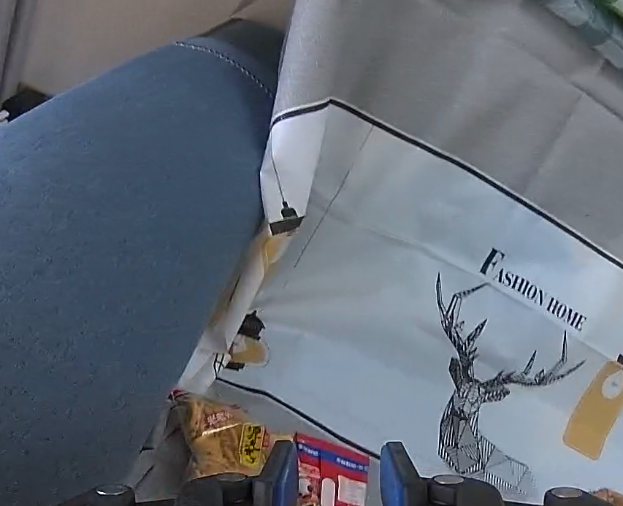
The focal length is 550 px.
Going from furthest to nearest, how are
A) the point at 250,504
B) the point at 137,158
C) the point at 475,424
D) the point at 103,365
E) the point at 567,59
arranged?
the point at 475,424, the point at 567,59, the point at 137,158, the point at 103,365, the point at 250,504

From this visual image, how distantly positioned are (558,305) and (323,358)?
9.60 inches

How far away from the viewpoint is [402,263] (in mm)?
510

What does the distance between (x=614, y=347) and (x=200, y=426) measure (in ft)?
1.45

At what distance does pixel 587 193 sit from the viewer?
1.588ft

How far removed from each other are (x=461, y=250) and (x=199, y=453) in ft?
1.02

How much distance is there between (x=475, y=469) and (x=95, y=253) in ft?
1.29

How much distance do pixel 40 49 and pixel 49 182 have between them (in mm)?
604

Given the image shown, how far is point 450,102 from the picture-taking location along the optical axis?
1.528 feet

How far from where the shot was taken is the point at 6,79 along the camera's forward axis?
2.341 feet

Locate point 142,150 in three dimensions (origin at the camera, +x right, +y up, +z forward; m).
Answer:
(-0.103, 0.064, 0.319)

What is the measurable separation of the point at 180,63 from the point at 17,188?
0.784ft

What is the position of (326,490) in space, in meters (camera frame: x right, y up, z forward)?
(0.010, -0.174, 0.373)

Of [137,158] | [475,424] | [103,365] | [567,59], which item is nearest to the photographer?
[103,365]

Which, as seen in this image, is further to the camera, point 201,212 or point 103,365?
point 201,212

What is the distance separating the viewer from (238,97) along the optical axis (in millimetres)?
442

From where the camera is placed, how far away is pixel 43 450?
182 millimetres

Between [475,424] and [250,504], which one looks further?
[475,424]

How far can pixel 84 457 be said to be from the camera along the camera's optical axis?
200mm

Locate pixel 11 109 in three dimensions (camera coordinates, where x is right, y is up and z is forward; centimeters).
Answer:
(-46.1, 23.4, 72.7)

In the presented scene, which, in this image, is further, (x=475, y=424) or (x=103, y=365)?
(x=475, y=424)

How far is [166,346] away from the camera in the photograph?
28.1cm

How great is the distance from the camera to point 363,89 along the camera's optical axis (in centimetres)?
46.9
